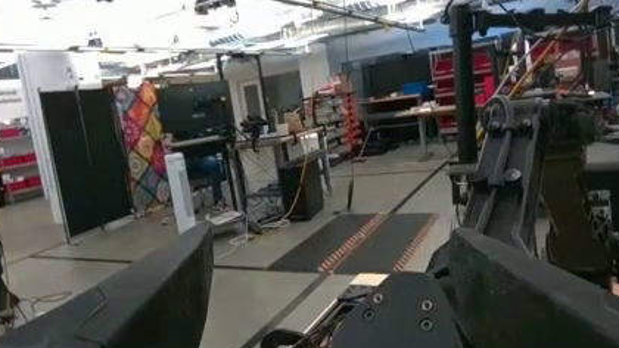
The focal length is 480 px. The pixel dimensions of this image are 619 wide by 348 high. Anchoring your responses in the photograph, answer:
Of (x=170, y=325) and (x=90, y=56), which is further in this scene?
(x=90, y=56)

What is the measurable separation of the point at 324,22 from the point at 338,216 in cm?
229.1

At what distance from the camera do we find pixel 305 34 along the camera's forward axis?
542.1 cm

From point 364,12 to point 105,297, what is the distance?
5.58 m

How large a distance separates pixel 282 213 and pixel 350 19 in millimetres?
2351

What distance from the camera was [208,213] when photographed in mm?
4640

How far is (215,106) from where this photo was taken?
420.8cm

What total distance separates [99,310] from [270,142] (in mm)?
4508

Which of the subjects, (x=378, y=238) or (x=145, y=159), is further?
(x=145, y=159)

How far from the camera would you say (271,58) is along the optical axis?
17.270ft

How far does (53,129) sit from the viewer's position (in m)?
4.62

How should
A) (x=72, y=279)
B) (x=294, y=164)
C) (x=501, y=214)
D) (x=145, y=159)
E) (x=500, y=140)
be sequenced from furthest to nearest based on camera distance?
1. (x=145, y=159)
2. (x=294, y=164)
3. (x=72, y=279)
4. (x=500, y=140)
5. (x=501, y=214)

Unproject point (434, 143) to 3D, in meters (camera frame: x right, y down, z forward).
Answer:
(1.496, -0.368, 5.826)

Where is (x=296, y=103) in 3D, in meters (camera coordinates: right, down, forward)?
(-0.146, -0.782, 5.312)

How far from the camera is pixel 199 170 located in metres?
4.46

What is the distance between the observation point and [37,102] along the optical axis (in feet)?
15.04

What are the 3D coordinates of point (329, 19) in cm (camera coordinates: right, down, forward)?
(22.0, -175.2, 539.8)

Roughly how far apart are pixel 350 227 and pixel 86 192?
279.1cm

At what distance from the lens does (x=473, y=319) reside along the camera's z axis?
3.80 inches

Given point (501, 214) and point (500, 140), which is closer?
point (501, 214)

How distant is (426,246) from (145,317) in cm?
353.1

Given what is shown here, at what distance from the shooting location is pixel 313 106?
5.27 meters

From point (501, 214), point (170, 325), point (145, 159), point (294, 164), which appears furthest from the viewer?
point (145, 159)
